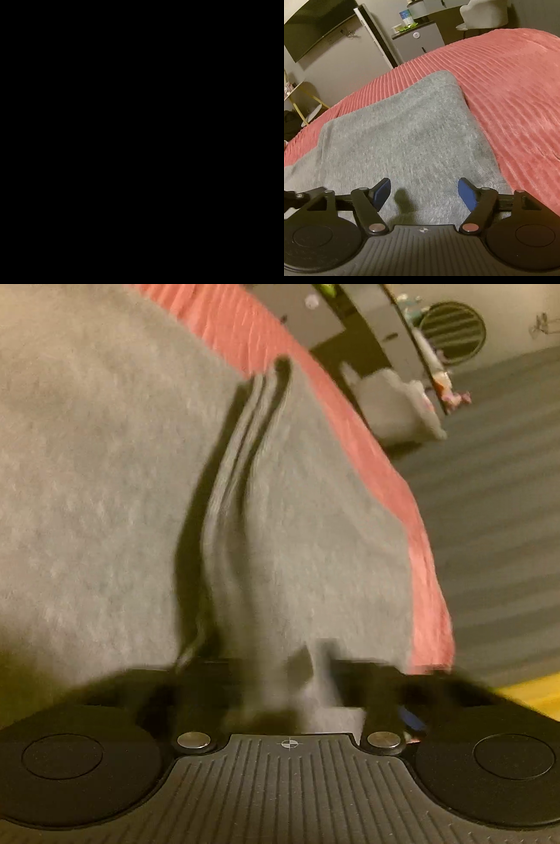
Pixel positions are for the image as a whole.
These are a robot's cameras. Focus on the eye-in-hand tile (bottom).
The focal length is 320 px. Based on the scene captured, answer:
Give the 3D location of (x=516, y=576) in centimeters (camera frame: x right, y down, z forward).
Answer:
(93.9, 4.5, 103.8)

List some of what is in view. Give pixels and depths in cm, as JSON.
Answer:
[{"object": "pants", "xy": [72, 478], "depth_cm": 8.8}, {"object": "grey striped carpet", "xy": [525, 521], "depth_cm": 107.4}]

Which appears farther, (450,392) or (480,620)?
(450,392)

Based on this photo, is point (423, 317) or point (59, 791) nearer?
point (59, 791)

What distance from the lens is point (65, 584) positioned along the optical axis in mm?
83

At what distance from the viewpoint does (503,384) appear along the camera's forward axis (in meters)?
1.335

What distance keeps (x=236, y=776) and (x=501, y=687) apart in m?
1.268

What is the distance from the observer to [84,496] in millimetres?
91

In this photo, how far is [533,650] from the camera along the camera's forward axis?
892 mm

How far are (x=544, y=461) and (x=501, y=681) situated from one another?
3.313 ft

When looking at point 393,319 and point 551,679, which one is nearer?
point 551,679

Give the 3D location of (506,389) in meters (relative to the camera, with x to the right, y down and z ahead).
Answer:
(1.298, -1.020, 1.311)

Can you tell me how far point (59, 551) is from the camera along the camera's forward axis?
8.3cm

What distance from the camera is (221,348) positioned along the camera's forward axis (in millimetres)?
215

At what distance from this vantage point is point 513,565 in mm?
1060

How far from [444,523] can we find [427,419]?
0.478 m

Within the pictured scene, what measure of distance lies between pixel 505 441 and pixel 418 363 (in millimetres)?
576

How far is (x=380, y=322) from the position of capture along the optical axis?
3.401 feet
